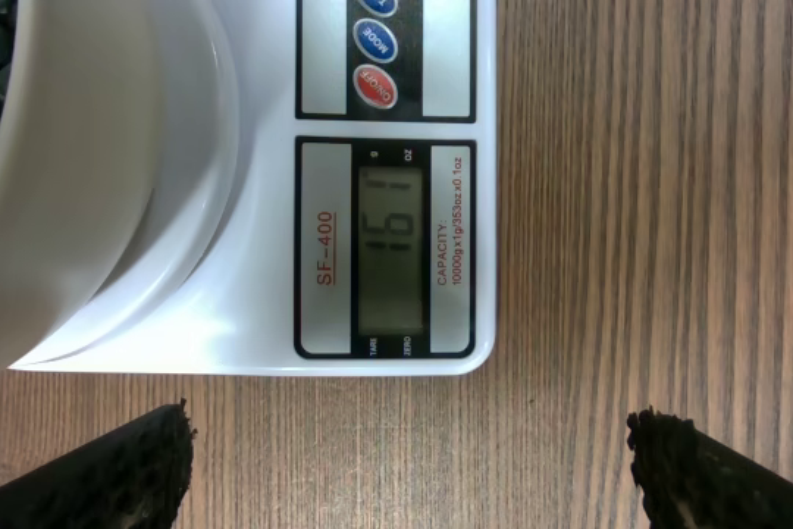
Q: Against the scale at pixel (307,266) as a reference, what is the depth of the bowl at pixel (65,190) relative to the camera? Answer farther or closer.
A: closer
Q: To reach the bowl at pixel (65,190), which way would the scale at pixel (307,266) need to slide across the image, right or left?
A: left
Q: relative to the bowl at pixel (65,190), is the display left or right in the picture?
A: right
Q: Is the measured width of the display below 2 in? Answer yes or no.
A: Yes
Q: Relative to the bowl at pixel (65,190), is the display farther from or closer to the camera?
A: farther
